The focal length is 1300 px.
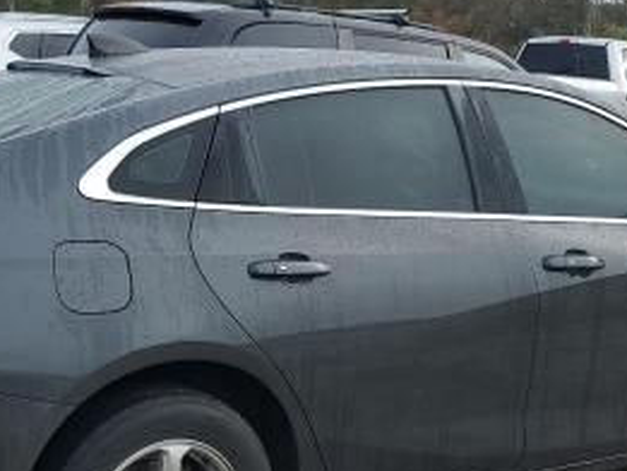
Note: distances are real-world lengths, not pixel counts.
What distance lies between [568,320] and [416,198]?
0.66 m

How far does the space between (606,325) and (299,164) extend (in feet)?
4.02

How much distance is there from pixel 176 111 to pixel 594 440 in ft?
5.92

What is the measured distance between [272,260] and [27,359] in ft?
2.53

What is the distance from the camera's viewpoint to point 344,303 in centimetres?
358

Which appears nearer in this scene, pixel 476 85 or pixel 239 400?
pixel 239 400

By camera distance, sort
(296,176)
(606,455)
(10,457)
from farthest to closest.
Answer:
(606,455) > (296,176) > (10,457)

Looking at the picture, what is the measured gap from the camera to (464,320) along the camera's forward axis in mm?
3847

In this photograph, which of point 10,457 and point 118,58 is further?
point 118,58

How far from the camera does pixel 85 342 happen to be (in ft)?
10.1

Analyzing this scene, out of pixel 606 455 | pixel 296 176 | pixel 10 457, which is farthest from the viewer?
pixel 606 455

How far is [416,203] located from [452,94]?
42cm

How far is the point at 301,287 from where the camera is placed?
351 centimetres

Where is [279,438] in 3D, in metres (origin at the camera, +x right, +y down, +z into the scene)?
(-0.09, 0.56, 3.56)

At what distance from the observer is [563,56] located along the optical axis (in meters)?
17.9

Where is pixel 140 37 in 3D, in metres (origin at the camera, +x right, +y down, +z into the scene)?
(-1.11, -1.27, 8.39)

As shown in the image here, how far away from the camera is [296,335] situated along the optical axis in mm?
3473

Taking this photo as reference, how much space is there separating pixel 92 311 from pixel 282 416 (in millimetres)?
681

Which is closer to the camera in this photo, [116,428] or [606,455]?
[116,428]

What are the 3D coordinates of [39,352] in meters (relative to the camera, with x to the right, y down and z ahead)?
(-0.64, 0.27, 3.01)

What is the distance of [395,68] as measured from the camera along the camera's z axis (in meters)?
4.05

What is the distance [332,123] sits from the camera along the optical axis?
12.5 ft

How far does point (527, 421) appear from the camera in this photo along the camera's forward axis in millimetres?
4051
